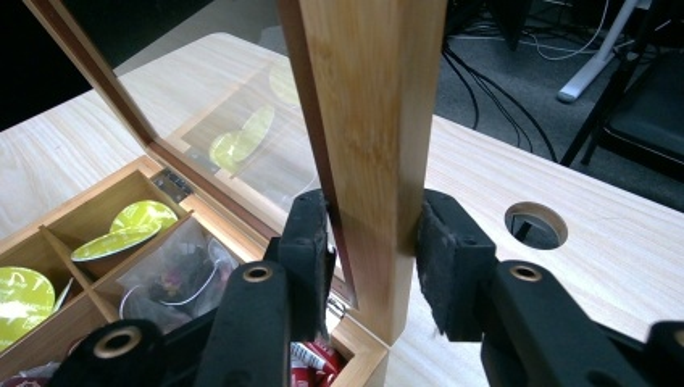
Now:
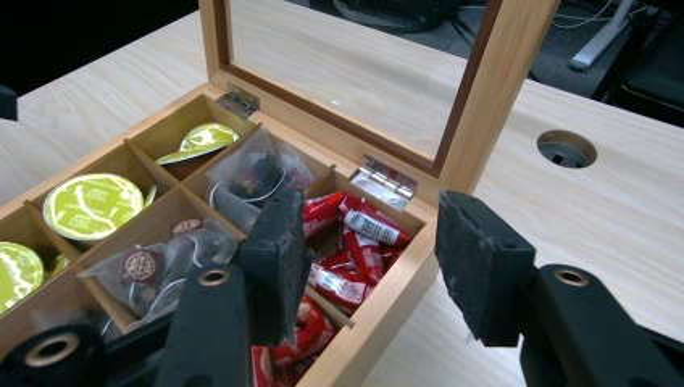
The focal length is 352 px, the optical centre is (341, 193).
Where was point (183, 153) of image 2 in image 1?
[101, 247]
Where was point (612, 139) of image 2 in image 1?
[584, 214]
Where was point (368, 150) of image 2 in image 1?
hidden
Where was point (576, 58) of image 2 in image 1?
[564, 91]
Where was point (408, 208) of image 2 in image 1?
[336, 334]
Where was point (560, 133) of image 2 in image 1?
[531, 205]
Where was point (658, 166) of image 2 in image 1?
[633, 249]
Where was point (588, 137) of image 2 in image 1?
[559, 212]
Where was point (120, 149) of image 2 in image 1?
[33, 238]
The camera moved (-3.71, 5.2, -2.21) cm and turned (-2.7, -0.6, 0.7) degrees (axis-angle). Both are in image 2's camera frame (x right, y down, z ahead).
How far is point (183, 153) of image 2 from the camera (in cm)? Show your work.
Match in image 1: (101, 247)
Lens distortion: small
Without the rotation = (101, 247) rotated by (2.7, 0.6, -0.7) degrees = (108, 233)
Parallax in y = 233 - 153 = 80 px
Pixels from centre = 233 - 193 = 40 px
Depth = (focal length * move down - pixels from centre * move ahead) / parallax = (352 * 5.2 - 40 * (-2.21)) / 80 = (1830.4 - (-88.4)) / 80 = 1918.8 / 80 = 24.0 cm
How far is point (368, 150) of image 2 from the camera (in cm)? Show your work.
Match in image 1: hidden, so can't triangulate
Estimated depth ~ 21.3 cm
